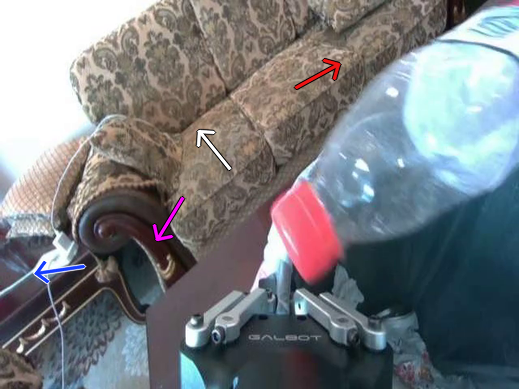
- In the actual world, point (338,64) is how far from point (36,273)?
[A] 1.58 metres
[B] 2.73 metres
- A
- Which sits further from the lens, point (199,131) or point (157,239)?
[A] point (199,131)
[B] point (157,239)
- A
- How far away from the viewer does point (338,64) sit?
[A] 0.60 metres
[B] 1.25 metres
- B
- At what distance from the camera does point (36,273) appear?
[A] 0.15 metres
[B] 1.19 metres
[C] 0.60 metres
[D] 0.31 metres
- B
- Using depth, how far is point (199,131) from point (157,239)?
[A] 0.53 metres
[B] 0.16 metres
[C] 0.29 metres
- A
